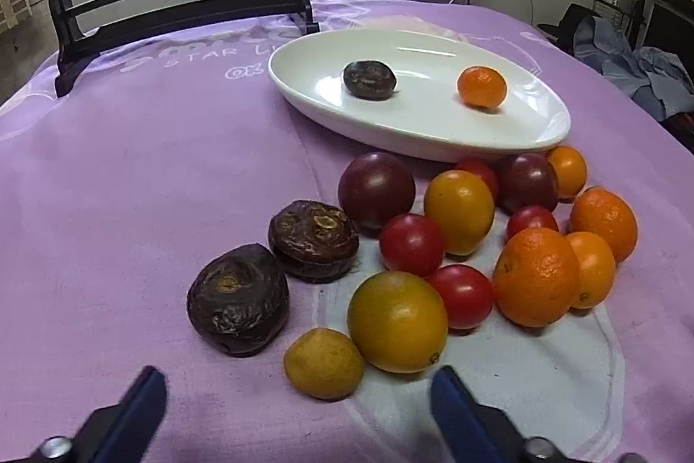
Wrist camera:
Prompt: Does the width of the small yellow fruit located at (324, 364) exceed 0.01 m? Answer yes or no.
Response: yes

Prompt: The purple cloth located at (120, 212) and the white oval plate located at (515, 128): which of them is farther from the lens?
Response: the white oval plate

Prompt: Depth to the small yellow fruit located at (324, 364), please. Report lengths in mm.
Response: around 125 mm

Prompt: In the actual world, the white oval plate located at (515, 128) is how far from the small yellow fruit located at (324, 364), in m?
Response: around 0.257 m

